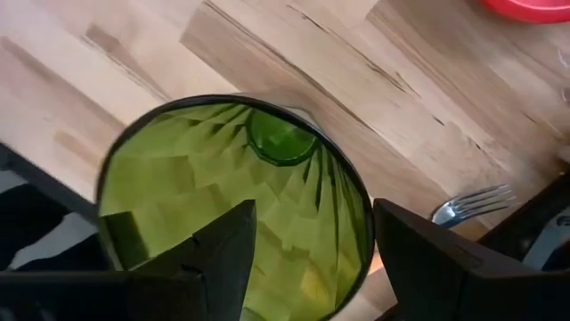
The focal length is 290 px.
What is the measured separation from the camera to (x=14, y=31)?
231 mm

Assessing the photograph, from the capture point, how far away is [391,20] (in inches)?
8.11

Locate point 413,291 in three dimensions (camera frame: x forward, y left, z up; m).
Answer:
(0.078, -0.034, -0.035)

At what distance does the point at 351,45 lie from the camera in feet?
0.701

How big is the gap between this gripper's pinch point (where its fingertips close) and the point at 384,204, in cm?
2.4

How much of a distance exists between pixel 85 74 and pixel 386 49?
0.245 m

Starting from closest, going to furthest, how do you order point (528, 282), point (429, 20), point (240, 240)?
point (528, 282) → point (240, 240) → point (429, 20)

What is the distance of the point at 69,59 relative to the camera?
235mm

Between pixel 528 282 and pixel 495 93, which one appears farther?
pixel 495 93

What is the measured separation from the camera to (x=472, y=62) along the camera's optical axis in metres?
0.211

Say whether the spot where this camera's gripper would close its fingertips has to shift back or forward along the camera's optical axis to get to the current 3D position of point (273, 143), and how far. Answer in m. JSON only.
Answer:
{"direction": "forward", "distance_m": 0.126}

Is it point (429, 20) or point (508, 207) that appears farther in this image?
point (508, 207)

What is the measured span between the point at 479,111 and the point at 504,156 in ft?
0.147

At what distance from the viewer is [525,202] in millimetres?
243

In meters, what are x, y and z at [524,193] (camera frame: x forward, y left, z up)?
(0.240, -0.197, -0.027)

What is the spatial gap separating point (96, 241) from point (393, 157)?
303 mm

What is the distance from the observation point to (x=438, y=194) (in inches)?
9.73

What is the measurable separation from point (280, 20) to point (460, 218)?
0.225 metres

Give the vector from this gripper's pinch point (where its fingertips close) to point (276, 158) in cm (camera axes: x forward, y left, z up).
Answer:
(13.0, 2.2, 2.1)

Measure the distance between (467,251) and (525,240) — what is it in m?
0.226

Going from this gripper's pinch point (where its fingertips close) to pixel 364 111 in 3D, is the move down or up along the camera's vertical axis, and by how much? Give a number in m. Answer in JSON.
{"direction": "up", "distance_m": 0.058}

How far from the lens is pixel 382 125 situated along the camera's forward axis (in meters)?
0.232

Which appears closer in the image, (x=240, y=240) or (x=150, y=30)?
(x=240, y=240)

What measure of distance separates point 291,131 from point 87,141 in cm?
18.7

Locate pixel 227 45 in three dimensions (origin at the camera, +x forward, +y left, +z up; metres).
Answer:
(0.222, 0.049, 0.089)

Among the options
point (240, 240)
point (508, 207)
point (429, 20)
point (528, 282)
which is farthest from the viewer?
point (508, 207)

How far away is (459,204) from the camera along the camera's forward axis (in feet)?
0.815
